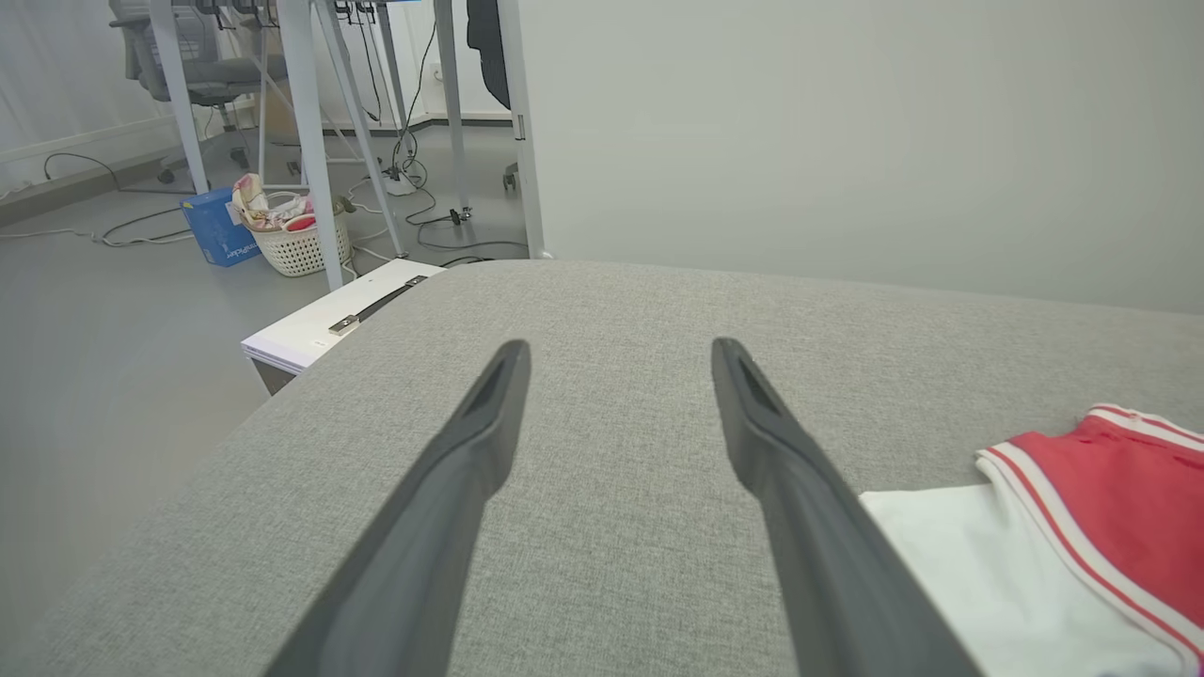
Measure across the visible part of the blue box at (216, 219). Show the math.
Physical size ≈ 20.5 cm
Opposite edges: (204, 194), (236, 262)
Apparent size = √((236 − 204)² + (262 − 194)²) = 75 px
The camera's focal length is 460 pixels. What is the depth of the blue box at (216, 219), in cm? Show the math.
Depth = focal length × physical size ÷ apparent size = 460 × 20.5 ÷ 75 = 125.7 cm
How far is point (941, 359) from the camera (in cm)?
30.0
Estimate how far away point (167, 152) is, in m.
2.313
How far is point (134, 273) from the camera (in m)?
1.399
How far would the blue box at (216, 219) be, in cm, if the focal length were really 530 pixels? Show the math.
Depth = focal length × physical size ÷ apparent size = 530 × 20.5 ÷ 75 = 144.9 cm
